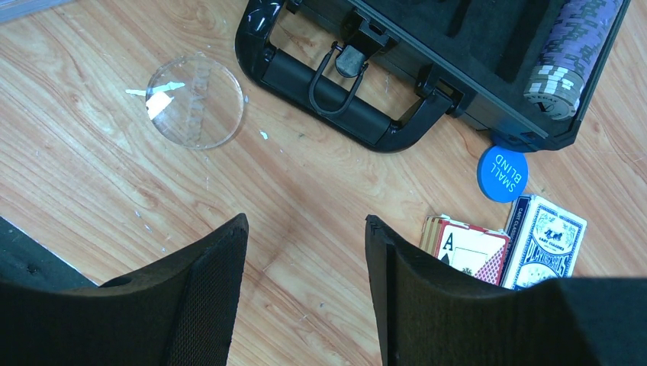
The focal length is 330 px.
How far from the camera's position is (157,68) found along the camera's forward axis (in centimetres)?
20.2

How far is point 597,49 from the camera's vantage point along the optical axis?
8.50 inches

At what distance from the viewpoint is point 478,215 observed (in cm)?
27.4

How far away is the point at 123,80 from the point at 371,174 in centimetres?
17.4

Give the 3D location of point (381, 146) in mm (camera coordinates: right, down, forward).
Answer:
(42, -25, 230)

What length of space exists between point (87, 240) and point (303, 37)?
0.620ft

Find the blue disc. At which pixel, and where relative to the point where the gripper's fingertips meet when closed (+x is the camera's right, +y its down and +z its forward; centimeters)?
(503,174), offset (15.9, -2.5, 12.5)

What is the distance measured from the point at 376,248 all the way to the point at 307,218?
11.9 cm

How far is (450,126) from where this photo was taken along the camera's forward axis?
26.5 centimetres

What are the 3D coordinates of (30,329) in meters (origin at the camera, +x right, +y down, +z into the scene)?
(-0.036, 0.019, 0.041)

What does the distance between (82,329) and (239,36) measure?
18.2cm

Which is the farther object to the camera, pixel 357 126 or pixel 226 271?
pixel 357 126

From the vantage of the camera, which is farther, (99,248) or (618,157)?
(618,157)

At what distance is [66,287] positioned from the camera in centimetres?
19.3

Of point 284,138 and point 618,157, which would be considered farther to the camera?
point 618,157

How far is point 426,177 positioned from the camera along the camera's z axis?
0.850ft

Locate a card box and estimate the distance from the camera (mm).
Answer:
[465, 248], 247 mm

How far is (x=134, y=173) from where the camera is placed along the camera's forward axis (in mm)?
200

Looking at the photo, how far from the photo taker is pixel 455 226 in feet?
0.80
